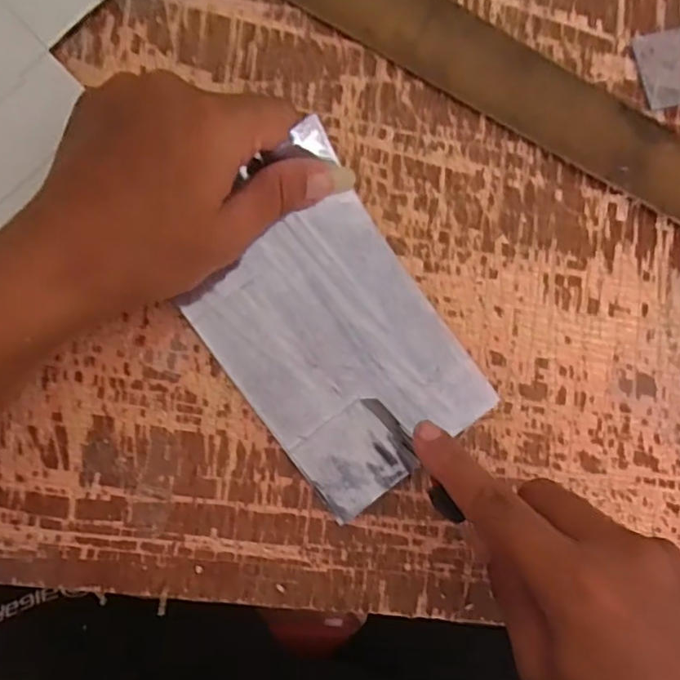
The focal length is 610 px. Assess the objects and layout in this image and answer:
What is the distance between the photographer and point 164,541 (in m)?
0.289

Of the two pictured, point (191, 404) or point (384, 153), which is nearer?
point (191, 404)

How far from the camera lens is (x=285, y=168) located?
0.304 meters

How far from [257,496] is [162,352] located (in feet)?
0.281

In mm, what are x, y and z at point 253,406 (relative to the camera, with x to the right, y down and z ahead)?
(-43, 37, 310)

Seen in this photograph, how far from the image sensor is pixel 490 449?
32.3 cm

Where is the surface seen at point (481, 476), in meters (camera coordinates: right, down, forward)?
(0.061, 0.060, 0.254)

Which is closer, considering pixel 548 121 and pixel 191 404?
pixel 191 404

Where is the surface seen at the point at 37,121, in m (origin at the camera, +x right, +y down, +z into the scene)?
(-0.146, -0.099, 0.330)

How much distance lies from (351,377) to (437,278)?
0.243 feet

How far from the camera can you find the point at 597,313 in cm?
35.0

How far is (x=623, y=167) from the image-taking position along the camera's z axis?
369 millimetres

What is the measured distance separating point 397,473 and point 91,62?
0.256 metres

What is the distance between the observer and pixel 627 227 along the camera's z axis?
14.44 inches

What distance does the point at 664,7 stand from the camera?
16.11 inches

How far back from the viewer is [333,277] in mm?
327

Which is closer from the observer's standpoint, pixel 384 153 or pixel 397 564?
pixel 397 564

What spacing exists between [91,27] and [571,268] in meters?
0.276

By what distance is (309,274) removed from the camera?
1.065 ft

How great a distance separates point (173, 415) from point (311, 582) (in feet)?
0.357

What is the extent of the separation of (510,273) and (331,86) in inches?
5.43

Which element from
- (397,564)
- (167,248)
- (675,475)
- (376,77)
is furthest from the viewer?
(376,77)

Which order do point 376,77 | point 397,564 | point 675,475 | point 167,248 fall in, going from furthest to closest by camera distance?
point 376,77 → point 675,475 → point 397,564 → point 167,248
